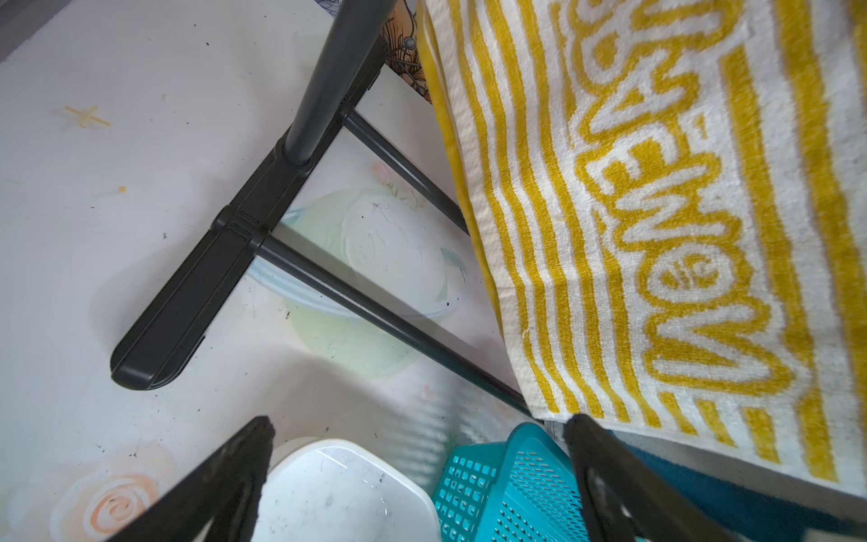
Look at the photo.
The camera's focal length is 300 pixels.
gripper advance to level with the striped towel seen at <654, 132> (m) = 0.086
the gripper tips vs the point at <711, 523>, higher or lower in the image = higher
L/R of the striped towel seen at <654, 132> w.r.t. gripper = right
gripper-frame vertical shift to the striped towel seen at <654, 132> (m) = up by 0.075
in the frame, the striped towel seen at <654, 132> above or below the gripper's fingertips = above
